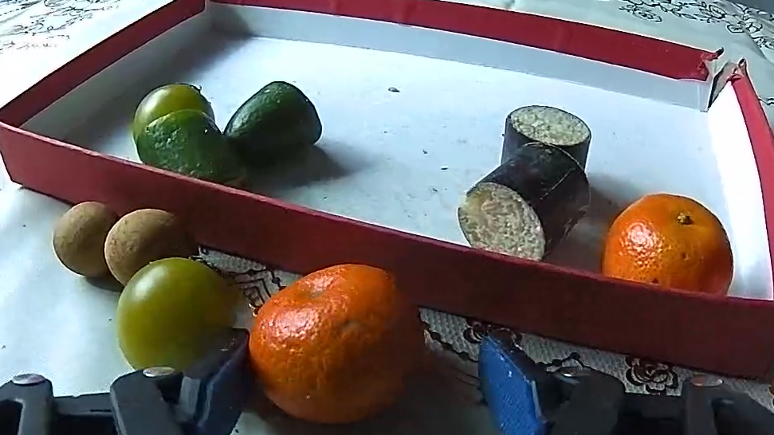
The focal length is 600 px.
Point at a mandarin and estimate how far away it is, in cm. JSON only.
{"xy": [335, 340], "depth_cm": 11.7}
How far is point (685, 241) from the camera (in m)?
0.16
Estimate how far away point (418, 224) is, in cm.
21.7
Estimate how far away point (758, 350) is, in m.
0.15
